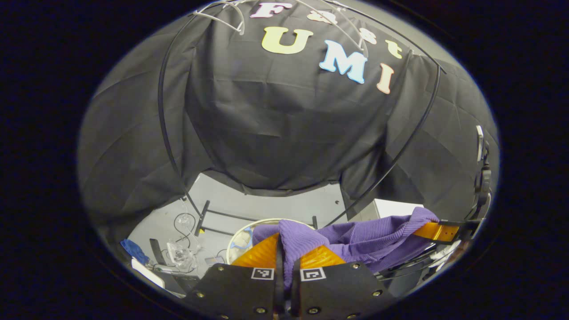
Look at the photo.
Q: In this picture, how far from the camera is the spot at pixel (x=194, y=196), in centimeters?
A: 91.0
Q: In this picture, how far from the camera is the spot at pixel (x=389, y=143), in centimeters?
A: 98.9
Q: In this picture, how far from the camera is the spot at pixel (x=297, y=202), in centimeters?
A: 113.3
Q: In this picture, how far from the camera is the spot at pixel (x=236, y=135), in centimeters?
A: 91.0
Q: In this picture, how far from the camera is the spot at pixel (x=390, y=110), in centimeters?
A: 88.6
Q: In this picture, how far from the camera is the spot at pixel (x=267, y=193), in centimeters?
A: 113.9
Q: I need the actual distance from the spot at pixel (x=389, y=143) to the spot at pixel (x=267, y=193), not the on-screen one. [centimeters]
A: 117.4
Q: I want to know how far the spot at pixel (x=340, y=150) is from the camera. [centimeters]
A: 106.4
